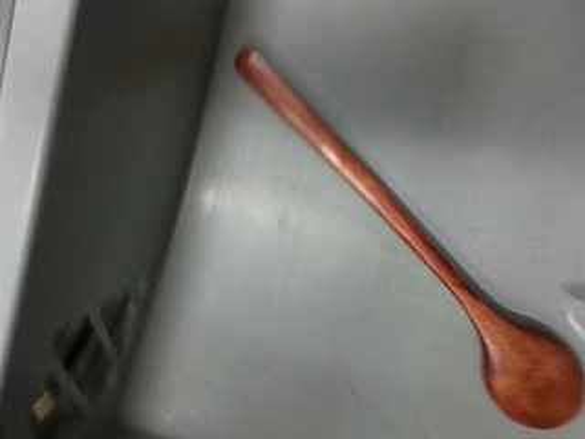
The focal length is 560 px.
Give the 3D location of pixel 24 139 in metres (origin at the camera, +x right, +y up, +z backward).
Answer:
(-0.073, 0.021, -0.149)

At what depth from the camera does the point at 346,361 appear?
273 mm

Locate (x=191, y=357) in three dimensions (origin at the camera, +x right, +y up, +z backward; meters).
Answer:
(-0.055, -0.069, -0.280)

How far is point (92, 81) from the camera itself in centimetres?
15.9

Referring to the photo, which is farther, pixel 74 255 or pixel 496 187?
pixel 496 187

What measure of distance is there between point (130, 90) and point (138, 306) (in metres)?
0.114

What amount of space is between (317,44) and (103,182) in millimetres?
115

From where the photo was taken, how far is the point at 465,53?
0.794ft

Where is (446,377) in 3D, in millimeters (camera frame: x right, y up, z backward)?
(70, -77, -270)

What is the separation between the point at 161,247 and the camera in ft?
0.865

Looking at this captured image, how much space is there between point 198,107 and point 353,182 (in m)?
0.077

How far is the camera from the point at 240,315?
0.898 feet

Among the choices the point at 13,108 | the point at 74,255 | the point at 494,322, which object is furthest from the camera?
the point at 494,322

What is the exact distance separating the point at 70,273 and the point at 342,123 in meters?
0.131

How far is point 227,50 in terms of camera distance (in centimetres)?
25.1

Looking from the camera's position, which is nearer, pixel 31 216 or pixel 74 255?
pixel 31 216

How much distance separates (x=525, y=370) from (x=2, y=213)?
219 mm

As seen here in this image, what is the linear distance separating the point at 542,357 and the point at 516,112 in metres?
0.109

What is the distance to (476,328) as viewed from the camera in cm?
25.7

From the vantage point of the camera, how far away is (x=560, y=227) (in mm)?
252

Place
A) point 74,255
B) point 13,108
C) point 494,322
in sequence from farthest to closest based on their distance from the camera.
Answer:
point 494,322 > point 74,255 > point 13,108

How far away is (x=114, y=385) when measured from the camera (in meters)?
0.267

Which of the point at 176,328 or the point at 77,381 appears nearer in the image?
the point at 77,381
